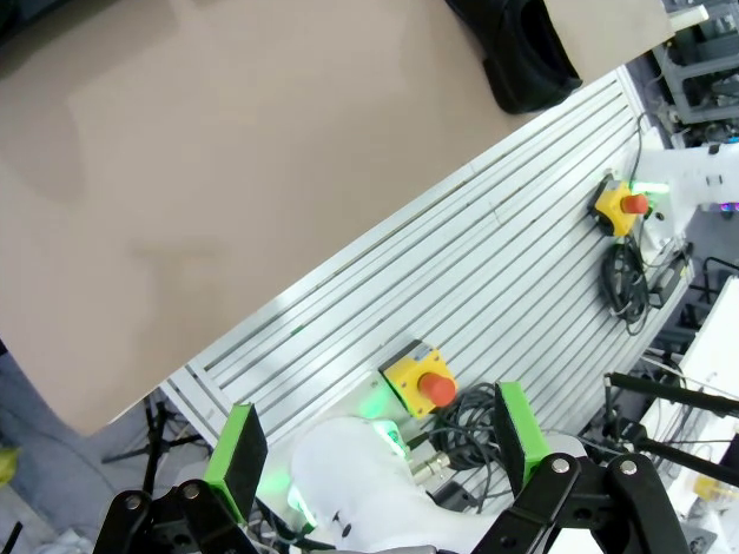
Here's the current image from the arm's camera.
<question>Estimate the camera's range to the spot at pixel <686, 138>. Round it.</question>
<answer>It's roughly 81 inches from the lens.</answer>
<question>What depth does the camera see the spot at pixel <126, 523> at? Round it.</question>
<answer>3 inches or so.</answer>
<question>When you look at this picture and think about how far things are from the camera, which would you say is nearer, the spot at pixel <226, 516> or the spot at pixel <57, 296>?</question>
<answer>The spot at pixel <226, 516>.</answer>
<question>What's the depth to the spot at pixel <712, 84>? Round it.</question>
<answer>67 inches, roughly.</answer>
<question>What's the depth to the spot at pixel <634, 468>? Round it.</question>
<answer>3 inches or so.</answer>
